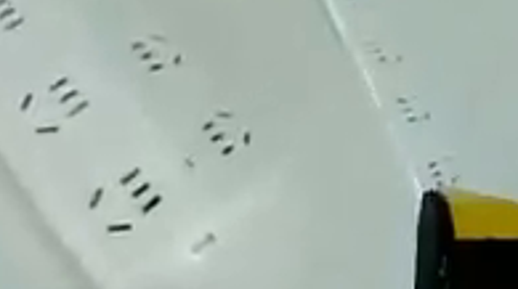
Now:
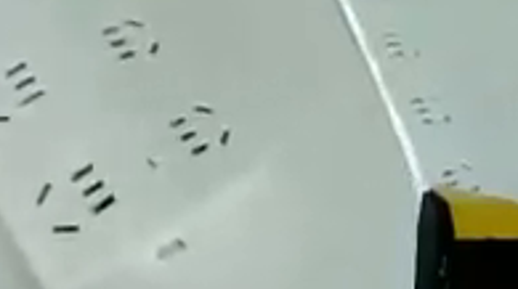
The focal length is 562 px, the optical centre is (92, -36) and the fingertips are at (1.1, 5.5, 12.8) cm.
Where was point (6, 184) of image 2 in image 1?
[57, 191]
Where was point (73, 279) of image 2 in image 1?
[124, 276]
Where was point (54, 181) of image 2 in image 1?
[105, 185]
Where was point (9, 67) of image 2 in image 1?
[52, 82]
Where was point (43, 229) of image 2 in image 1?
[98, 230]
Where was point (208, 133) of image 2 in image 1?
[232, 135]
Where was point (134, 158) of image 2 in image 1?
[174, 160]
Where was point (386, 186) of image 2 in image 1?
[386, 187]
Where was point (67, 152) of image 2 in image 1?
[114, 158]
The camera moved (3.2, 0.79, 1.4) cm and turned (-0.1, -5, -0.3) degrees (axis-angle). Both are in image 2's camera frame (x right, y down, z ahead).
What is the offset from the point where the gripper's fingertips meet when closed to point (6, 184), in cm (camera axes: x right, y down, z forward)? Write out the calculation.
In image 1: (57, 191)
Lens distortion: noticeable, but triangulation still works here
With the camera's turn undone = (57, 191) rotated by (0.1, 5, 0.3) degrees = (105, 189)
Disparity in x = 105 - 6 = 99 px
Pixels from centre = 105 - 92 = 13 px
Depth = (focal length * move right - pixels from centre * move ahead) / disparity = (562 * 3.2 - 13 * 1.4) / 99 = (1798.4 - 18.2) / 99 = 1780.2 / 99 = 18.0 cm
Right of the camera ≈ -2.9 cm
Down from the camera ≈ 7.5 cm
From the fingertips = (right, down, depth) - fingertips = (-2.9, 7.5, 18.0) - (1.1, 5.5, 12.8) = (-4.0, 2.0, 5.2) cm
Between the fingers? no
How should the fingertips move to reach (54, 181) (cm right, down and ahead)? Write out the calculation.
In image 1: (105, 185)
Lens distortion: noticeable, but triangulation still works here
With the camera's turn undone = (105, 185) rotated by (0.1, 5, 0.3) degrees = (153, 185)
Disparity in x = 153 - 54 = 99 px
Pixels from centre = 153 - 92 = 61 px
Depth = (focal length * move right - pixels from centre * move ahead) / disparity = (562 * 3.2 - 61 * 1.4) / 99 = (1798.4 - 85.4) / 99 = 1713 / 99 = 17.3 cm
Right of the camera ≈ -1.2 cm
Down from the camera ≈ 7.1 cm
From the fingertips = (right, down, depth) - fingertips = (-1.2, 7.1, 17.3) - (1.1, 5.5, 12.8) = (-2.3, 1.6, 4.5) cm
Between the fingers? no
